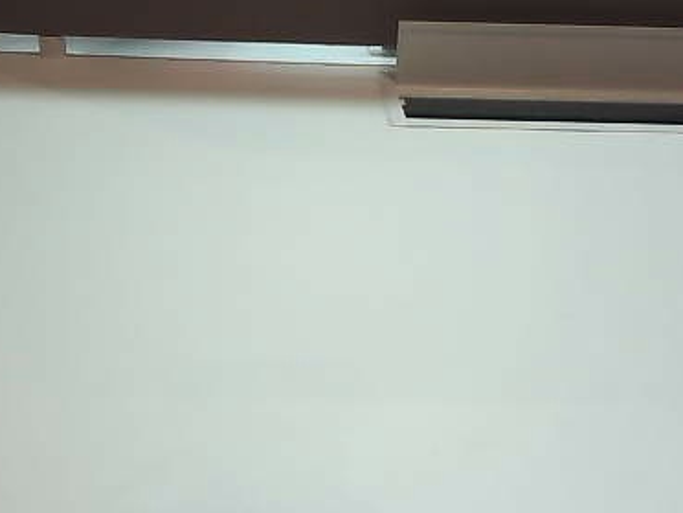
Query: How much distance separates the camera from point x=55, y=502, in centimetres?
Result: The depth is 30.9 cm.
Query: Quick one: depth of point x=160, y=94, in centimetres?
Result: It's roughly 69.3 cm from the lens.
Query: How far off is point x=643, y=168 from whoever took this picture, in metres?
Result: Around 0.604 m.
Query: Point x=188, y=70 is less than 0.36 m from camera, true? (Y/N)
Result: N
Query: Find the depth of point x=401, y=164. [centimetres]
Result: Depth: 59.1 cm.
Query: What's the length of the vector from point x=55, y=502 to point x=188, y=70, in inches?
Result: 20.2 in
